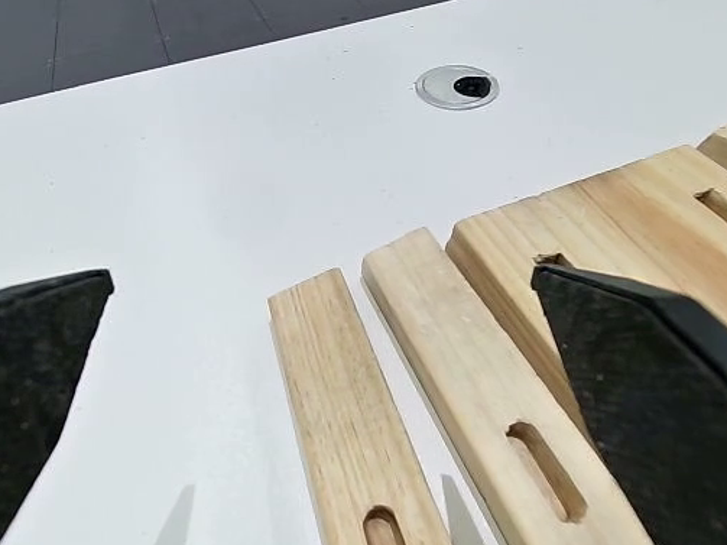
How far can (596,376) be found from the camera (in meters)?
0.077

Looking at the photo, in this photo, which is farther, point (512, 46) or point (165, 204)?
point (512, 46)

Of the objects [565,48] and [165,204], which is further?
[565,48]

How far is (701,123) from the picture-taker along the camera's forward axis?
0.302m

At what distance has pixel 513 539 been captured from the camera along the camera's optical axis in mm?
139

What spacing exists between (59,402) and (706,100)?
1.354ft

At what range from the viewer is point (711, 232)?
0.202 metres

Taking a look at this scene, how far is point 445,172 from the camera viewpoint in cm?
28.1

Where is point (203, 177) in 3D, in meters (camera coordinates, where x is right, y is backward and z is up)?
(-0.107, -0.289, 0.063)

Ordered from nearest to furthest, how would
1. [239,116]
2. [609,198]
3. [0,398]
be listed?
1. [0,398]
2. [609,198]
3. [239,116]

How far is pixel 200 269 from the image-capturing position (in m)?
0.236

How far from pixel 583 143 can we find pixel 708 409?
11.00 inches

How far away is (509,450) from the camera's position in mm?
150

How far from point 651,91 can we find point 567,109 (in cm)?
6.9

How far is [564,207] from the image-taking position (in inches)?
8.48

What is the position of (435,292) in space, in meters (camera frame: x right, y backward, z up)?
(0.032, -0.195, -0.009)

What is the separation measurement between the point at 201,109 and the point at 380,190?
0.176 m

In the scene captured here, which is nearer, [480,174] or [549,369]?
[549,369]

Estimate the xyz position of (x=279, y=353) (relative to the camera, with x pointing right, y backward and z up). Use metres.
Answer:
(-0.036, -0.187, -0.035)

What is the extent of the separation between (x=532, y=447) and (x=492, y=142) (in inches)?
8.31

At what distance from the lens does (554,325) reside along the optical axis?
3.56 inches

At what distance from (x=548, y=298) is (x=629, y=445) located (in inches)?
1.24

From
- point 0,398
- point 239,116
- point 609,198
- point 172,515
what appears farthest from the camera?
point 239,116
